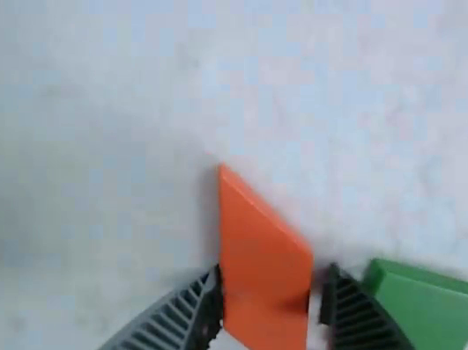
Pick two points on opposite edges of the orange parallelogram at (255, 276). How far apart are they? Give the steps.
Real size ~ 2.4 cm
Edge pixels: (223, 277), (310, 275)
Size in the image = sqrt((310 - 223)**2 + (277 - 275)**2) = 87 px
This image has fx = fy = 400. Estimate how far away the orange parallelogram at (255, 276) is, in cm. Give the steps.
Depth = focal length * real size / size in the image = 400 * 2.4 / 87 = 11.0 cm
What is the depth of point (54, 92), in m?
0.098
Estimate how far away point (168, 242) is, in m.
0.114
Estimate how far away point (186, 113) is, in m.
0.100
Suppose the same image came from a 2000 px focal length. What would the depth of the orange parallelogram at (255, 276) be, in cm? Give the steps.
Depth = focal length * real size / size in the image = 2000 * 2.4 / 87 = 55.2 cm
